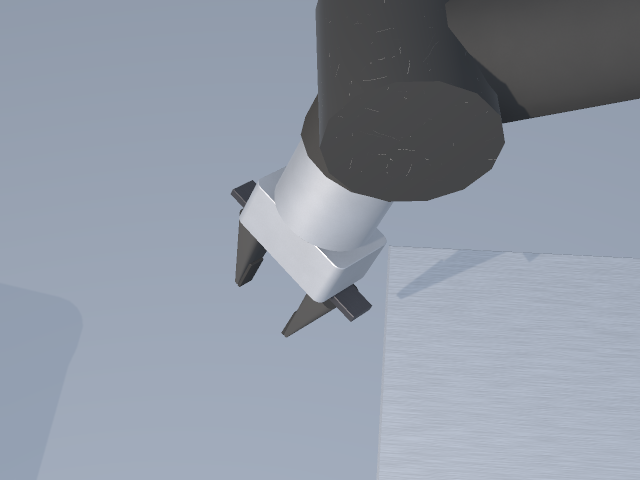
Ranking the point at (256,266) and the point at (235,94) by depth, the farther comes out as the point at (235,94).
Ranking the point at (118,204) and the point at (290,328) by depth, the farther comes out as the point at (118,204).
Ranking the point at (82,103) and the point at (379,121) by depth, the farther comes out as the point at (82,103).
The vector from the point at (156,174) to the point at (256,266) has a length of 4 feet.
